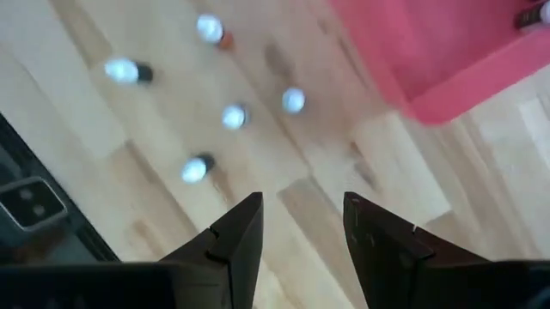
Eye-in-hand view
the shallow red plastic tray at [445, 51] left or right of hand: Right
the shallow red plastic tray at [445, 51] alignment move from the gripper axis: 0.129 m to the right, then 0.056 m up
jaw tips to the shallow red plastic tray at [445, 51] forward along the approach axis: 0.152 m
